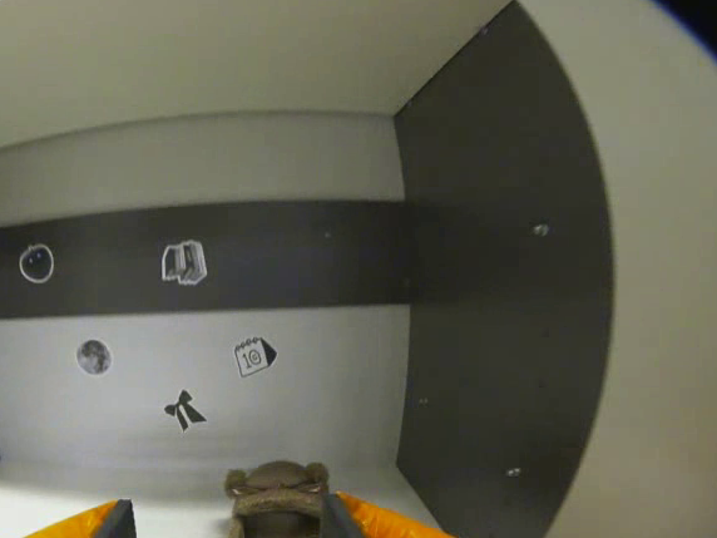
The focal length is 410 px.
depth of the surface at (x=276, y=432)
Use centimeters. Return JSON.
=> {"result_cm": 38.3}
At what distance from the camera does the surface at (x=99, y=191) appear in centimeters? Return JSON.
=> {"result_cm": 34.6}
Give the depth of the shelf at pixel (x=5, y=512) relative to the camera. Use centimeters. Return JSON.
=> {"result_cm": 19.4}
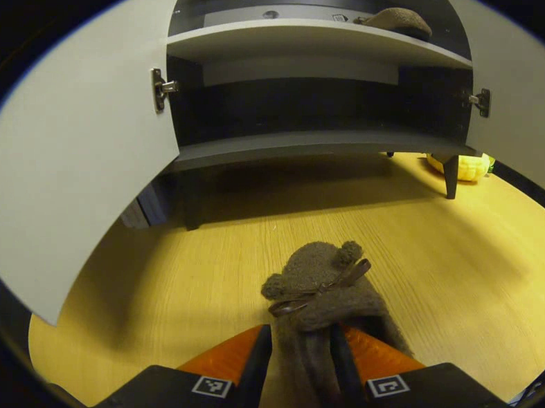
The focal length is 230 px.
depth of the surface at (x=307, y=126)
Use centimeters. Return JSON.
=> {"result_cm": 34.7}
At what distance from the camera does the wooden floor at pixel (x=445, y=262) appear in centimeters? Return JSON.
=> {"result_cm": 20.2}
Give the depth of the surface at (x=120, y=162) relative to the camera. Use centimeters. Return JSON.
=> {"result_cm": 14.1}
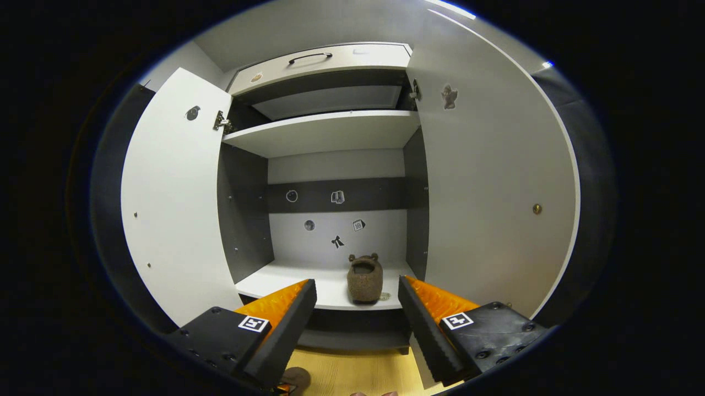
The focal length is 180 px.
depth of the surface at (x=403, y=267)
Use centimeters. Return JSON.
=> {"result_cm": 52.2}
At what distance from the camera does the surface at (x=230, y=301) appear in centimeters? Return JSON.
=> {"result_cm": 29.9}
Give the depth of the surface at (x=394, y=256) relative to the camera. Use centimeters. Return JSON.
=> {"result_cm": 58.0}
